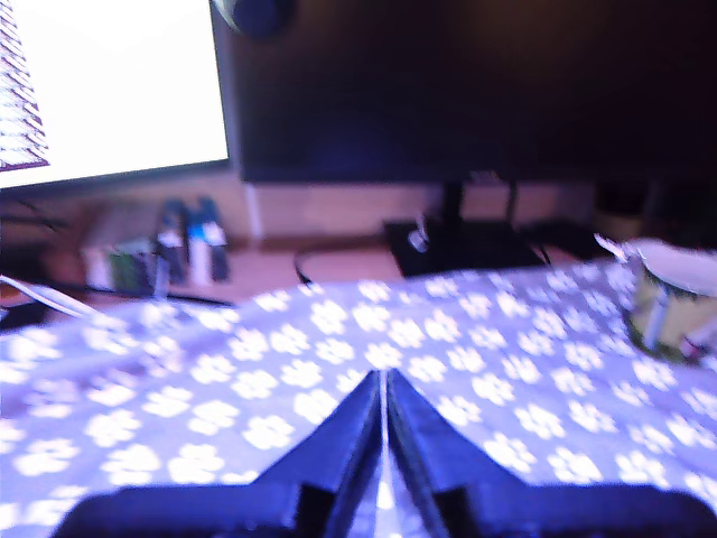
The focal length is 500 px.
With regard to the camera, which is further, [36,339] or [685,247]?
[685,247]

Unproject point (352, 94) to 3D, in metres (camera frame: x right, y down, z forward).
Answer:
(-0.010, -0.178, 0.502)

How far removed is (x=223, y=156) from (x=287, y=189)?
0.591 ft

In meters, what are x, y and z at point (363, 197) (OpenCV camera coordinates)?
(0.002, -0.104, 0.692)

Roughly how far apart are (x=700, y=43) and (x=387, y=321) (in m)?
0.431

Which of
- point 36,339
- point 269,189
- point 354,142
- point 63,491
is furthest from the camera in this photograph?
point 269,189

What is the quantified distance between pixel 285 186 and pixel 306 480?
0.612 m

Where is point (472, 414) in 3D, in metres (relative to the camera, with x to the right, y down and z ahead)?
(0.085, 0.108, 0.391)

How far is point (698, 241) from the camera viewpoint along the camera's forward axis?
683 millimetres

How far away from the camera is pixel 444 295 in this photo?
20.75 inches

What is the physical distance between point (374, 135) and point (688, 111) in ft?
1.147

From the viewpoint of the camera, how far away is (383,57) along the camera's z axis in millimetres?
487

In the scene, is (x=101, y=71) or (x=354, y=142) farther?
(x=354, y=142)

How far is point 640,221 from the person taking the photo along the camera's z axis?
68.6 cm

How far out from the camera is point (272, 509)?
55 mm

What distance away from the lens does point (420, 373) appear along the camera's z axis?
43.3cm

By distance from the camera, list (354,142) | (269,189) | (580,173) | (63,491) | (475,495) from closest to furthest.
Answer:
(475,495), (63,491), (354,142), (580,173), (269,189)

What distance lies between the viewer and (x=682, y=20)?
0.504 m

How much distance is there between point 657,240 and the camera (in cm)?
71.0

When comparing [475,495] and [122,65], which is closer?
[475,495]

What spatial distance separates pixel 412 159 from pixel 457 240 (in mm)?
164

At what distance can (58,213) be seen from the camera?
1.920 feet

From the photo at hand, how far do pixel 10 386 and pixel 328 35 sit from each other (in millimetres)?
386
